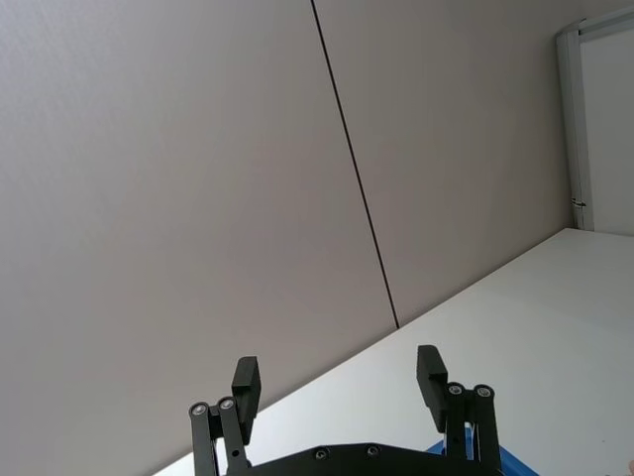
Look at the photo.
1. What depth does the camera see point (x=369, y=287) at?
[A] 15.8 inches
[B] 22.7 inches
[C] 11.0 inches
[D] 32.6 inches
B
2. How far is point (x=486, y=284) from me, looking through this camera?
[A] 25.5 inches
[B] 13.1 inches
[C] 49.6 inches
A
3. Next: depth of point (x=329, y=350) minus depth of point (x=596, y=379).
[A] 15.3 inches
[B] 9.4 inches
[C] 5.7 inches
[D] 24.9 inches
C
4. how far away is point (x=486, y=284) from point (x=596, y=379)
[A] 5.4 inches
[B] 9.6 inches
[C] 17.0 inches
B
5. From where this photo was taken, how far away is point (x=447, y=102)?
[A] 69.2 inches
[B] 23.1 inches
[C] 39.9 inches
B
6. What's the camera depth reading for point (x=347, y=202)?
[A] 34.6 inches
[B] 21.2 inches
B
